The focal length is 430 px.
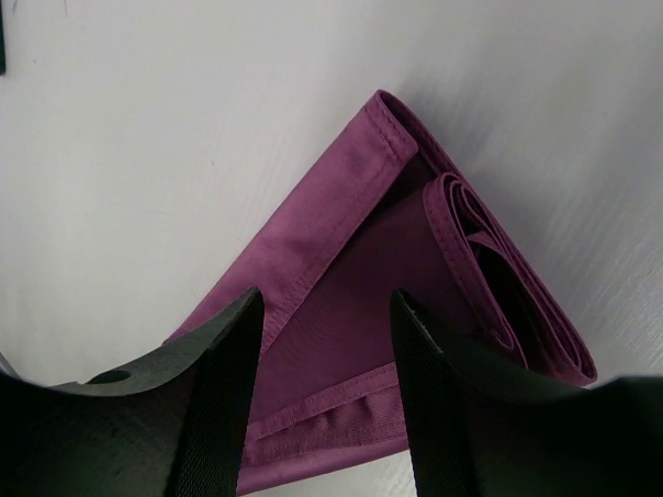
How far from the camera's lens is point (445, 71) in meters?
0.152

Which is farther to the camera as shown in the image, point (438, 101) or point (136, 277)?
point (136, 277)

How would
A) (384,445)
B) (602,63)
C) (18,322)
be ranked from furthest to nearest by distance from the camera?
(18,322), (384,445), (602,63)

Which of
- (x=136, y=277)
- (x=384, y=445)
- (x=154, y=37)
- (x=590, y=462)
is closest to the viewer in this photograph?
(x=590, y=462)

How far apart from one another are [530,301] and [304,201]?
8.5cm

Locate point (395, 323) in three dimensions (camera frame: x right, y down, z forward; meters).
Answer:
(0.021, 0.024, 0.138)

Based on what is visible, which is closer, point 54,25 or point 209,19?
point 209,19

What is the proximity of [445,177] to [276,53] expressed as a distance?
0.347ft

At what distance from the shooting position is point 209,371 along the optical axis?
8.5 cm

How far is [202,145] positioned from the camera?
0.222 metres

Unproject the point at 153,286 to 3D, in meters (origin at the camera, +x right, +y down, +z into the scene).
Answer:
(-0.111, 0.024, 0.266)

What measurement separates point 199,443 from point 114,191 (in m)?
0.234

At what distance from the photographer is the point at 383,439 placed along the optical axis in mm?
175

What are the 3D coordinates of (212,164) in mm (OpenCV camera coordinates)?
(-61, -44, 221)

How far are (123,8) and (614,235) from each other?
0.265 m

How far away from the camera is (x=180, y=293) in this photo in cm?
25.3

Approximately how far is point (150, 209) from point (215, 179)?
59 millimetres

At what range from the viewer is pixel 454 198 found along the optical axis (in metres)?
0.131

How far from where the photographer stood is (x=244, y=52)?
19.8 cm

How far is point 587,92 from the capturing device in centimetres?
13.0

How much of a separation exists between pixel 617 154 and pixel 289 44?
0.133 m

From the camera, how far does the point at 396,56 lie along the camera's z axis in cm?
16.0

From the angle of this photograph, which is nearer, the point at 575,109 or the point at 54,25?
the point at 575,109
